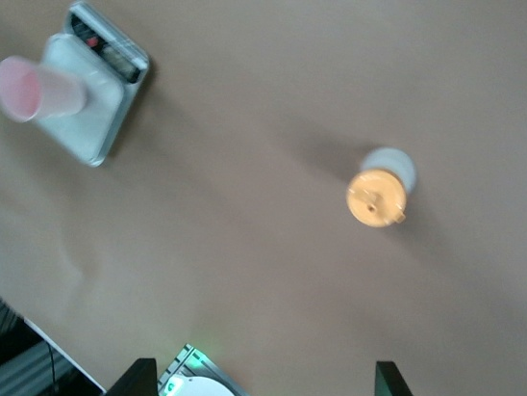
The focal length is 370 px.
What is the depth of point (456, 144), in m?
0.45
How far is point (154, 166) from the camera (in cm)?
59.4
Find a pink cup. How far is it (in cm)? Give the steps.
Pixel: (32, 91)
Opposite edges: (29, 120), (46, 67)
Size in the image = sqrt((46 - 29)^2 + (120 - 67)^2) = 56 px
Actual size: about 7.4 cm
Depth = focal length * actual size / size in the image = 370 * 7.4 / 56 = 48.9 cm
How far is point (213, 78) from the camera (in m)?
0.52
